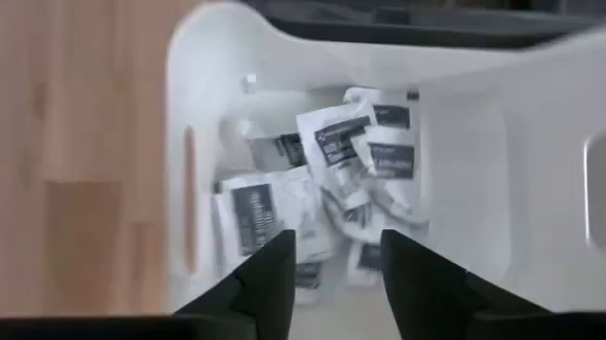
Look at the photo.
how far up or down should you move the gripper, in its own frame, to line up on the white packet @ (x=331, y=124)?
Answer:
0.024 meters up
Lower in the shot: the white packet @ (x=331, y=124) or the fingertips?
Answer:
the fingertips
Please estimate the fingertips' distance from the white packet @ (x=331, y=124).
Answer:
0.083 meters
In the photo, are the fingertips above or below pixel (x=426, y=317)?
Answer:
above
